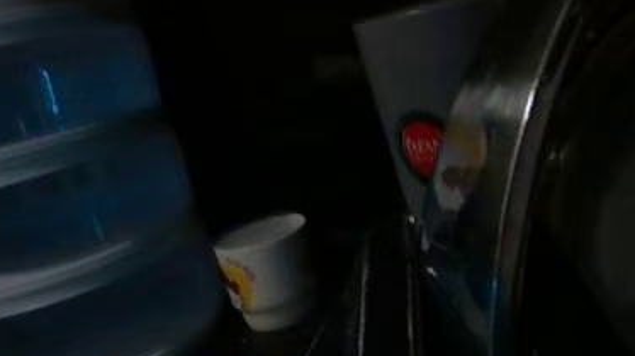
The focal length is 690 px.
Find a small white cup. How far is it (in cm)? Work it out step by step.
Position in the image: (262, 255)
Edge pixels: (226, 284), (306, 264)
Apparent size = sqrt((306 - 226)**2 + (284 - 264)**2) = 82 px
True size ~ 7.4 cm
Depth = focal length * true size / apparent size = 690 * 7.4 / 82 = 62.3 cm
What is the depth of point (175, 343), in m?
0.593
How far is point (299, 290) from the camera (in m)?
0.623
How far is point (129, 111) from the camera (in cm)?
58.3
